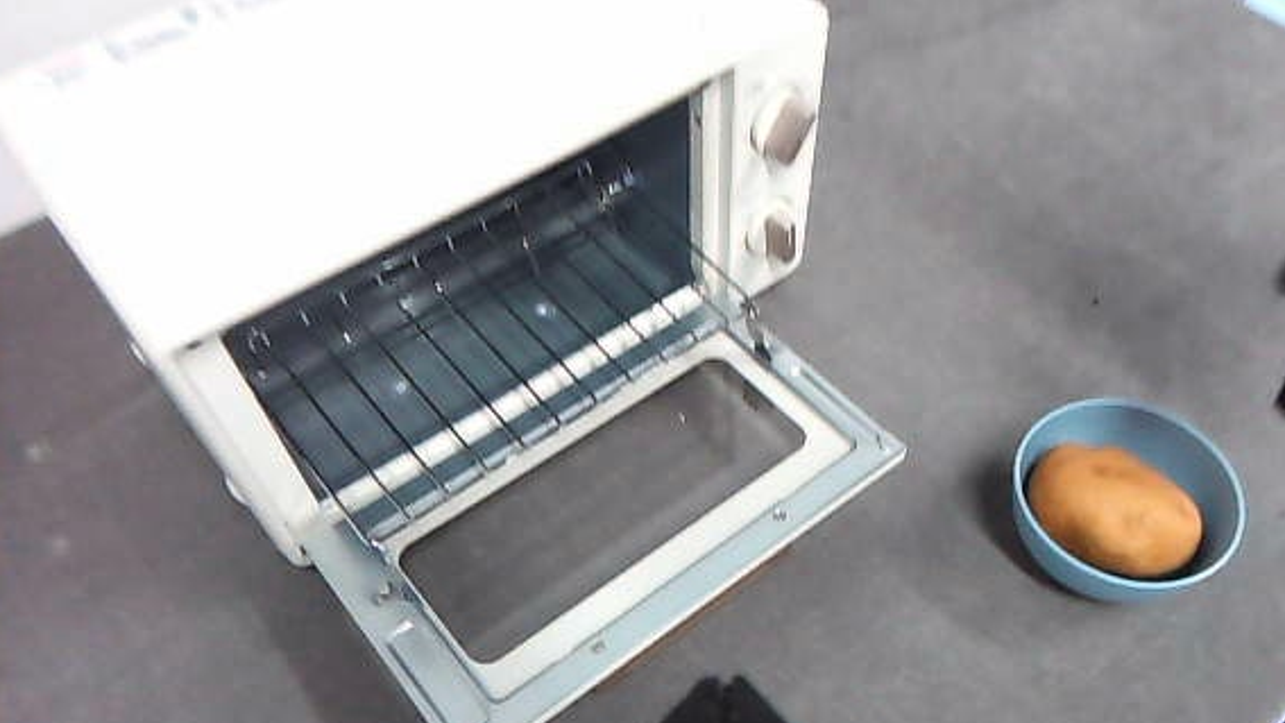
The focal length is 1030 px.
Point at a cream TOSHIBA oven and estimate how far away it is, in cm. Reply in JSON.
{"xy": [526, 463], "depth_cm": 58.8}
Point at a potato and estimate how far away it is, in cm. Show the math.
Pixel: (1100, 502)
Endpoints: (1088, 562), (1139, 461)
Apparent size = √((1139 - 1088)² + (562 - 461)²) = 113 px
True size ≈ 6.4 cm
Distance = focal length · true size / apparent size = 1030 · 6.4 / 113 = 58.3 cm
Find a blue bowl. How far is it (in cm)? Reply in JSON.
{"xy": [1170, 445], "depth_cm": 58.1}
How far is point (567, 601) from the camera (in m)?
0.57
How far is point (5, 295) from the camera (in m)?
0.68
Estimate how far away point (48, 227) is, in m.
0.71
